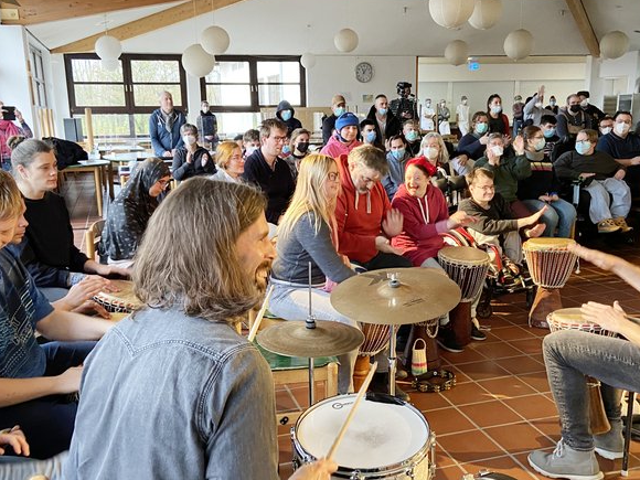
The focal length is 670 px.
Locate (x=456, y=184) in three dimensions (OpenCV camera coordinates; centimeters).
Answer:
(121, -49, 591)

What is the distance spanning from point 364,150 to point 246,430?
113 inches

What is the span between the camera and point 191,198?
3.99ft

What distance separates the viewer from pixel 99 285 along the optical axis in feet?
8.80

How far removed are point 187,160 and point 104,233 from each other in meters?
3.31

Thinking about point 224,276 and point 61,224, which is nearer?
point 224,276

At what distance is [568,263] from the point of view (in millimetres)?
4383

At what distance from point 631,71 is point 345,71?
19.5 ft

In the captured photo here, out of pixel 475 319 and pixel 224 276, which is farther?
pixel 475 319

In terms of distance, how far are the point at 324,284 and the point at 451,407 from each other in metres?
0.89

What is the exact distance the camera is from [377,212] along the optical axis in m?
3.97

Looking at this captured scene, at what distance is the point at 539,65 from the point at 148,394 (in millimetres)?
16421

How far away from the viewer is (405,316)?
2328 millimetres

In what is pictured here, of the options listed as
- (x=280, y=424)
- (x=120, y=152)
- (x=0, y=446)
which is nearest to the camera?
(x=0, y=446)

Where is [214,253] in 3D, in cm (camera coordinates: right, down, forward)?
(-19, 2, 118)

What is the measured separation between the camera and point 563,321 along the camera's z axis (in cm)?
288

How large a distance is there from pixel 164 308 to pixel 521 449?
2.20m

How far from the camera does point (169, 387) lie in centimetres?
109

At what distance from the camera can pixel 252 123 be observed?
1399 centimetres

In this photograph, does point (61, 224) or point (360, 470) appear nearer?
point (360, 470)

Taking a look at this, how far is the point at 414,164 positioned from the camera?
14.0ft

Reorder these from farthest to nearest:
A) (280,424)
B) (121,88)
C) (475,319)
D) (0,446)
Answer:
(121,88)
(475,319)
(280,424)
(0,446)

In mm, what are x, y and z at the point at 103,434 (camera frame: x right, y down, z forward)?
(-388, 347, 1183)
